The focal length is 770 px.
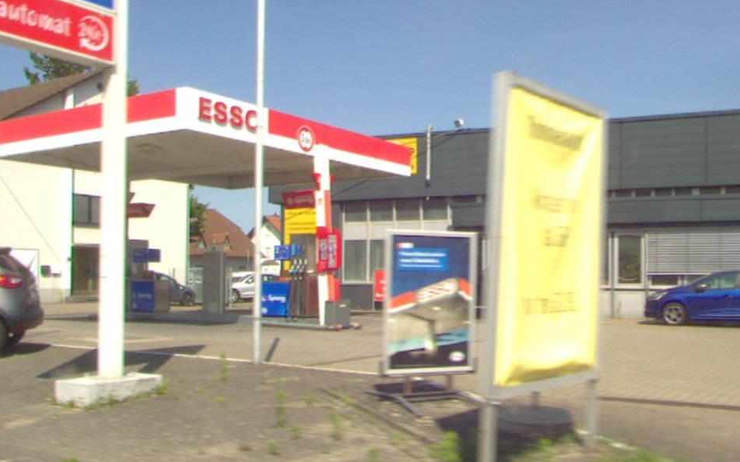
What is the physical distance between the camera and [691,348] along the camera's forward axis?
13143mm

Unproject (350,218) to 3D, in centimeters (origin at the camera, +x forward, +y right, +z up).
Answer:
(2894, -64, 44)

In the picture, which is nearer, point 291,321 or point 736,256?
point 291,321

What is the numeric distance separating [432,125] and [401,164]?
580 centimetres

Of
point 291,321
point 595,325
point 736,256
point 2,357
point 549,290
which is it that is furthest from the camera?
point 736,256

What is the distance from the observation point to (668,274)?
21.4 meters

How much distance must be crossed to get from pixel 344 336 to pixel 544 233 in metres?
11.7

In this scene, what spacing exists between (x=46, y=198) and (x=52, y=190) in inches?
17.4

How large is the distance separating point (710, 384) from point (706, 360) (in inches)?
113

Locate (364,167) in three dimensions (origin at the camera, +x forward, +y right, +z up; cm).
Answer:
(2301, -11, 181)

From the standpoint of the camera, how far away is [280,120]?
707 inches

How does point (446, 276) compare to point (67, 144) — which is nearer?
point (446, 276)

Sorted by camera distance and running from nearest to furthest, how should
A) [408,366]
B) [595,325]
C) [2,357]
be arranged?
[595,325], [408,366], [2,357]

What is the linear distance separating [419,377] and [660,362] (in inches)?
201

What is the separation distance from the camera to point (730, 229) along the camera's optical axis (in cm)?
2052

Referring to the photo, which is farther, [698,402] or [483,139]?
[483,139]

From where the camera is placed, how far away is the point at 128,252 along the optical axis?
786cm

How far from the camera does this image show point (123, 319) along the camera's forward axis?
25.6 ft

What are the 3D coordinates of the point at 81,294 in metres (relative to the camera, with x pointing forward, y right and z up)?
(35.16, -12.47, -2.74)

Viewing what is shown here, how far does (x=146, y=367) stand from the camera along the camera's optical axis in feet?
31.1

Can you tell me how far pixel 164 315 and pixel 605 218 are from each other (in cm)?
1856

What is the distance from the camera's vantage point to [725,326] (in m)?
18.9

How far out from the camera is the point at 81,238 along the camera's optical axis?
3587cm
